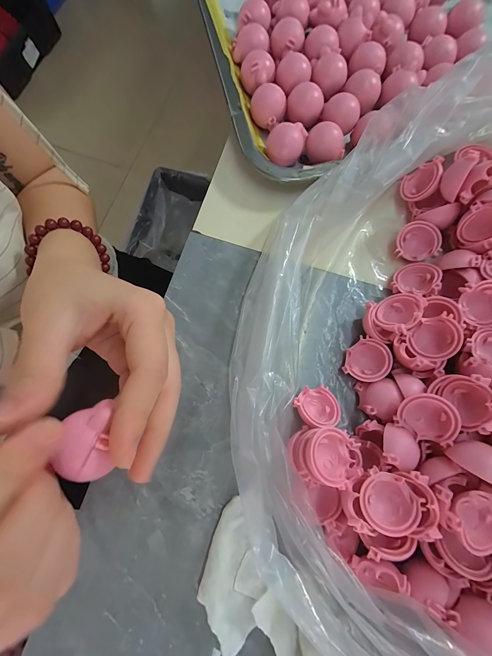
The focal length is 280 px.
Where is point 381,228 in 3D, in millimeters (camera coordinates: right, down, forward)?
(109, -81, 234)

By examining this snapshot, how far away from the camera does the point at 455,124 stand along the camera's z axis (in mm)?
197

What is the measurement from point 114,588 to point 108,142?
2065 millimetres

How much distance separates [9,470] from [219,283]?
16.2cm

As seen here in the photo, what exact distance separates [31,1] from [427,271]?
1.89 meters

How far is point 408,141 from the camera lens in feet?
0.62

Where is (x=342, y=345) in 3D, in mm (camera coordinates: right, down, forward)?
(72, 13, 213)

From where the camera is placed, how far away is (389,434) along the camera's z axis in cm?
17.1

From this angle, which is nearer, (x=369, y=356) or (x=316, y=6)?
(x=369, y=356)

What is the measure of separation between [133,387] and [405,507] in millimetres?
155

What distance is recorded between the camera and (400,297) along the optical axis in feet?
0.65

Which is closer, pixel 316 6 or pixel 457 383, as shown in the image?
pixel 457 383

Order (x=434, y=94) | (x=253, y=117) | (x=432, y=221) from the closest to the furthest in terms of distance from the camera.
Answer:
1. (x=434, y=94)
2. (x=432, y=221)
3. (x=253, y=117)

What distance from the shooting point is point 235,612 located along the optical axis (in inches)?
6.48

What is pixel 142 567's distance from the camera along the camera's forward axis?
17.5 cm

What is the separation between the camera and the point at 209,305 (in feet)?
0.71

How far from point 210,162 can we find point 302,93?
1642mm

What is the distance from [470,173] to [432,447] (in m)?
0.18

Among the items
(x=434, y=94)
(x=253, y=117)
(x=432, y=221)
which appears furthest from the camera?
(x=253, y=117)

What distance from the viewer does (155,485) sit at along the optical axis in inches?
7.33

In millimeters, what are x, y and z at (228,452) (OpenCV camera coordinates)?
(-12, 85, 193)

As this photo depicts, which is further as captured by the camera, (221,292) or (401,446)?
(221,292)

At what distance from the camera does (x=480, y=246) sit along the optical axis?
202 mm
